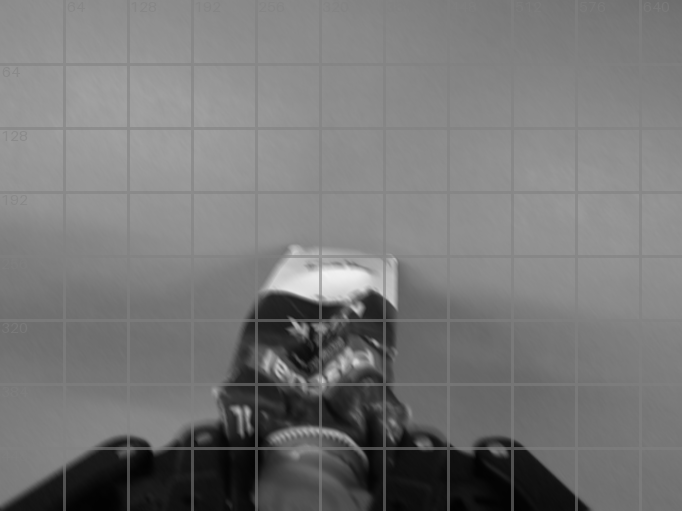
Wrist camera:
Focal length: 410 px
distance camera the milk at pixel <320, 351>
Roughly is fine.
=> Approximately 132mm
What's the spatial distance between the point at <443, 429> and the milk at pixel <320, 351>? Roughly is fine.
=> Approximately 234mm
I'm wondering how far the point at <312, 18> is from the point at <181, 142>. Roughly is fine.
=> Approximately 128mm
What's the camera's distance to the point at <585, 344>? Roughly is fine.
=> Approximately 316mm
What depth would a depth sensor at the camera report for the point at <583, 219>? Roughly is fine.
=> Approximately 305mm
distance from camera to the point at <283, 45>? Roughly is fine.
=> Approximately 289mm
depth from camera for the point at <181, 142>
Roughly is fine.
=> Approximately 296mm
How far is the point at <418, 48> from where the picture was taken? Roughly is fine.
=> Approximately 290mm
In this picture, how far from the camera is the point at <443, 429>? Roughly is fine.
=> Approximately 322mm
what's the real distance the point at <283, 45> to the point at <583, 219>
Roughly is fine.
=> Approximately 253mm
